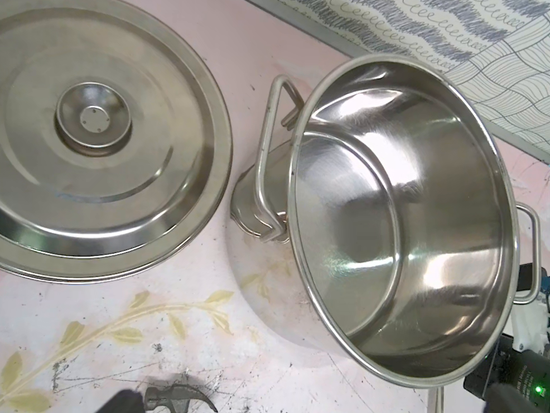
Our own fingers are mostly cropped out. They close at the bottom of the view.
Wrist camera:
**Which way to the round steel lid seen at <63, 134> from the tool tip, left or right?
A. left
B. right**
A.

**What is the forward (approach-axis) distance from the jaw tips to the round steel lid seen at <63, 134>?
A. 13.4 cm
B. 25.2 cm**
B.

